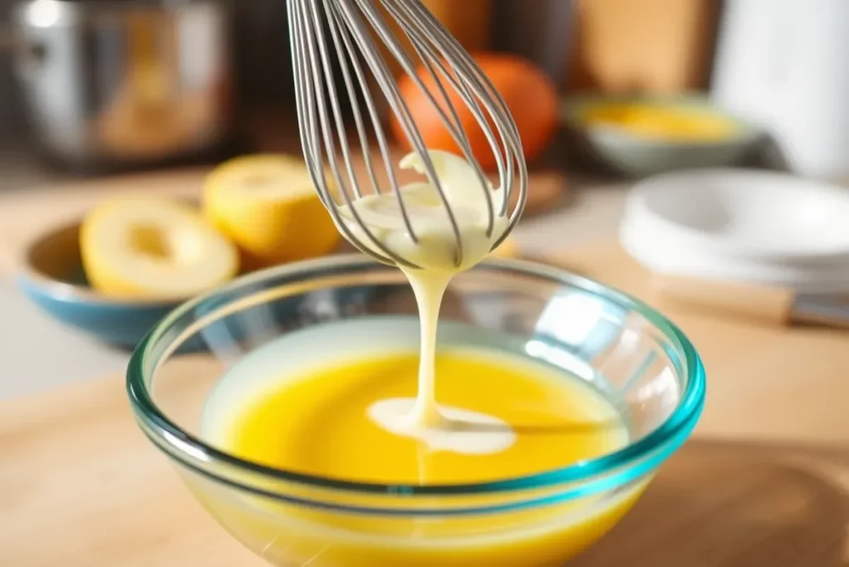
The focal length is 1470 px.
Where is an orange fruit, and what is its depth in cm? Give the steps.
Position in the image: (511, 87)
Opposite edges: (392, 116), (557, 101)
Size in the image = √((557 - 392)² + (116 - 101)²) = 166 px
True size ≈ 9.7 cm
Depth = focal length · true size / size in the image = 1470 · 9.7 / 166 = 85.9 cm
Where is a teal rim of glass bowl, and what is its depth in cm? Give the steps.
Position in the image: (560, 480)
Opposite edges: (131, 403), (696, 420)
Size in the image = √((696 - 131)² + (420 - 403)²) = 565 px
True size ≈ 18.1 cm
Depth = focal length · true size / size in the image = 1470 · 18.1 / 565 = 47.1 cm
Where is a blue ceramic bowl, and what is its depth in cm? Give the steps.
Position in the image: (128, 317)
Opposite edges: (18, 281), (354, 307)
Size in the image = √((354 - 18)² + (307 - 281)²) = 337 px
True size ≈ 14.1 cm
Depth = focal length · true size / size in the image = 1470 · 14.1 / 337 = 61.5 cm
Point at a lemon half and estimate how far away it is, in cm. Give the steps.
Position in the image: (152, 250)
Opposite edges: (80, 240), (238, 261)
Size in the image = √((238 - 80)² + (261 - 240)²) = 159 px
True size ≈ 7.1 cm
Depth = focal length · true size / size in the image = 1470 · 7.1 / 159 = 65.6 cm
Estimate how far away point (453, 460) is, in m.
0.513
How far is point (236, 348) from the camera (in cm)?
57.4
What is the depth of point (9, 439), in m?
0.562
